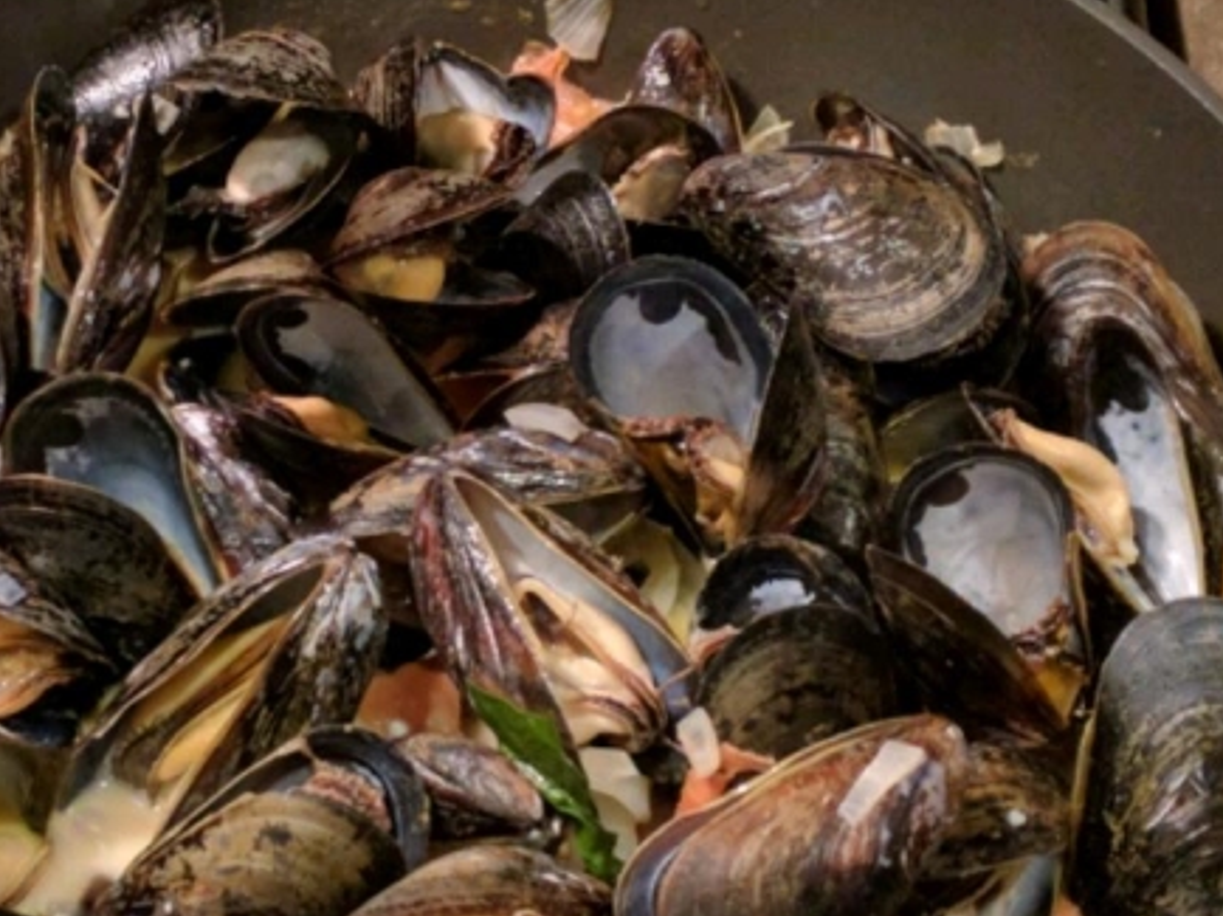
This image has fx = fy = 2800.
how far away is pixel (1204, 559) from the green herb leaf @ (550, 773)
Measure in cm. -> 12.9
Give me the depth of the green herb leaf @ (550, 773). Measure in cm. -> 44.8
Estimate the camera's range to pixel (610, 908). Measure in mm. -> 427
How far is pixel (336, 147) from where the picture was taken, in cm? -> 54.4
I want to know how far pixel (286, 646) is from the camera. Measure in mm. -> 444
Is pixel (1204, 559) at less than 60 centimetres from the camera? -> Yes.
